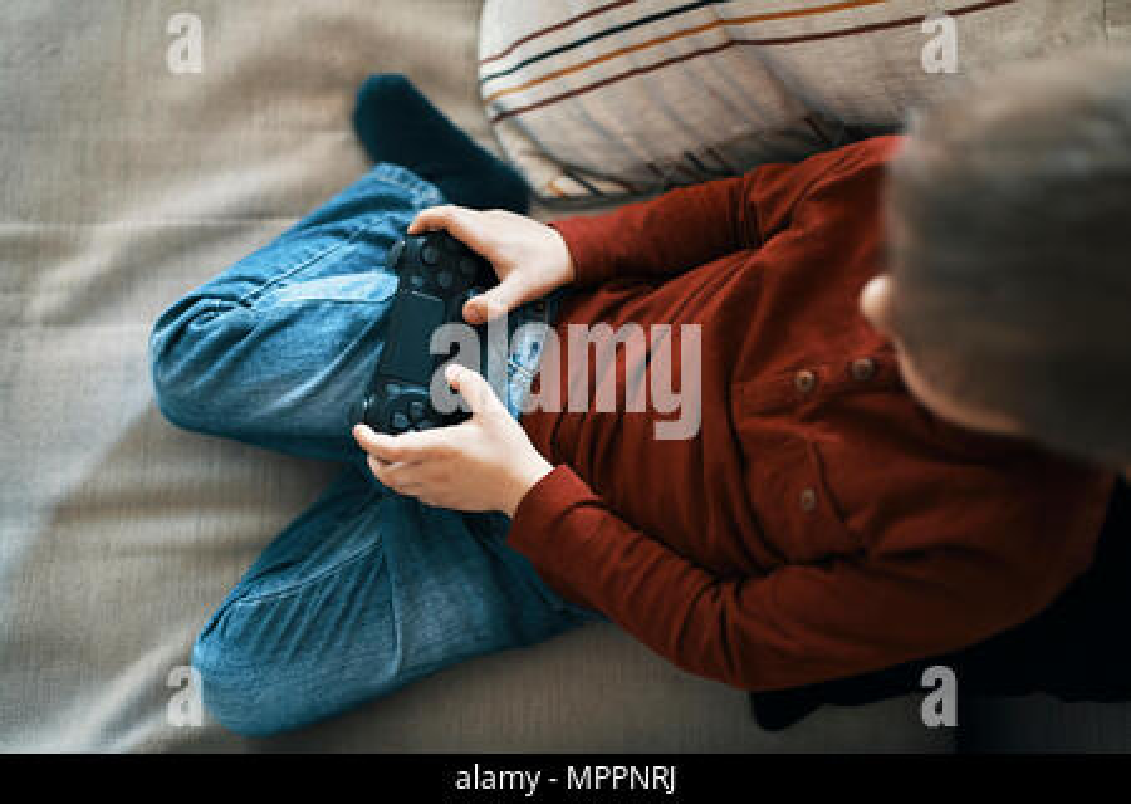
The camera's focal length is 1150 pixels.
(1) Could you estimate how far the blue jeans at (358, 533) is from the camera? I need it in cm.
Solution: 87.5 cm
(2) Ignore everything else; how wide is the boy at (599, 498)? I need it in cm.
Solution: 29.8 cm
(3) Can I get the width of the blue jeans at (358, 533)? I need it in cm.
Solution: 25.3 cm
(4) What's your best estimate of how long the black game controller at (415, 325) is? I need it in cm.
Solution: 14.7 cm
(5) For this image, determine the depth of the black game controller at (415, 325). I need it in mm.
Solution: 826 mm
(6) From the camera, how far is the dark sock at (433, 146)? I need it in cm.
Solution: 93.8 cm
